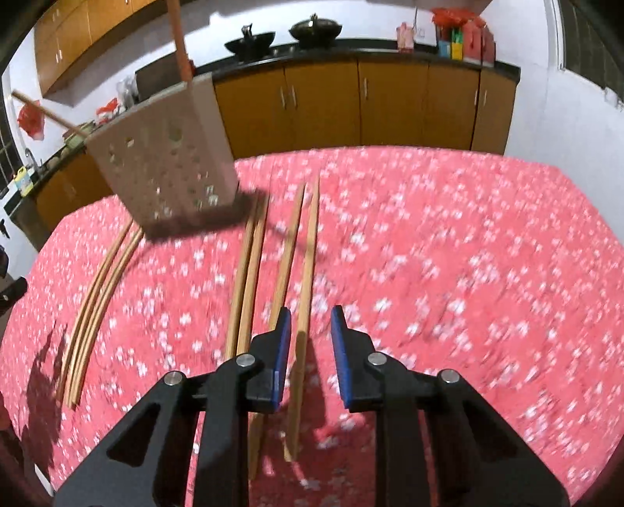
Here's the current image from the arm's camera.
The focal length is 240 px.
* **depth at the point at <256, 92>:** 103 centimetres
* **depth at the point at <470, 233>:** 19 centimetres
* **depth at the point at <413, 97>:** 107 centimetres
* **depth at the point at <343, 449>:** 10 centimetres
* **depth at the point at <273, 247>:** 21 centimetres
